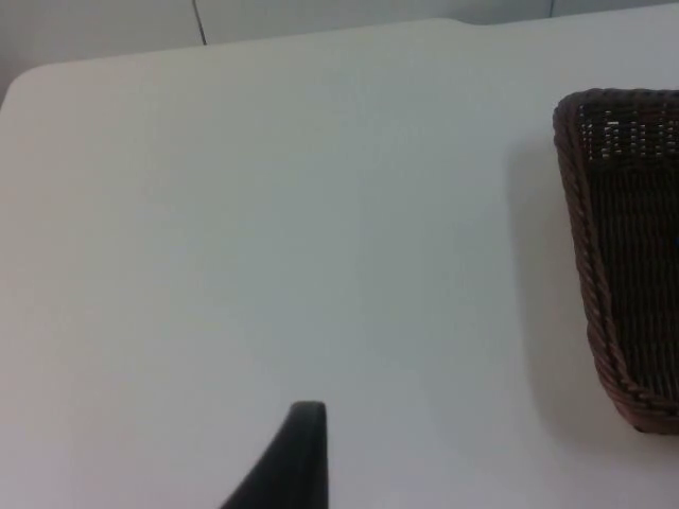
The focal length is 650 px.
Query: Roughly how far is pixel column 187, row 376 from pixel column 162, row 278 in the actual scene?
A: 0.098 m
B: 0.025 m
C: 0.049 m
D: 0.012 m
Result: A
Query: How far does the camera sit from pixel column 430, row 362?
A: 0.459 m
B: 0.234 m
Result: A
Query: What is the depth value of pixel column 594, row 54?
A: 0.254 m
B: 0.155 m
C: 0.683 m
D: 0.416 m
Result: C
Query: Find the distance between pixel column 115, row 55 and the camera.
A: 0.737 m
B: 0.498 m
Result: A
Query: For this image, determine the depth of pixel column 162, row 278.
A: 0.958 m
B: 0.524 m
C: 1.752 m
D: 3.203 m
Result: B
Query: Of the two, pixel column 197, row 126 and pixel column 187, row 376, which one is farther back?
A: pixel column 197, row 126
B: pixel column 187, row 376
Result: A
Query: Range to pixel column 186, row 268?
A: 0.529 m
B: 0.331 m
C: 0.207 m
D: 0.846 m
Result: A
